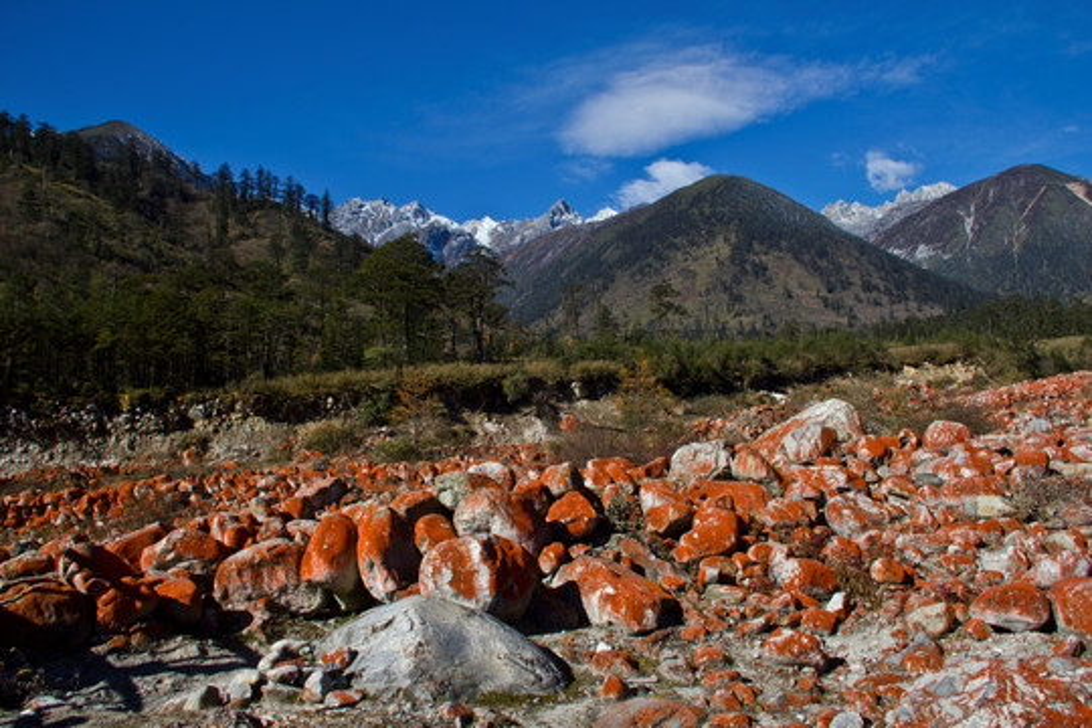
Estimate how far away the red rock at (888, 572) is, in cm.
574.2
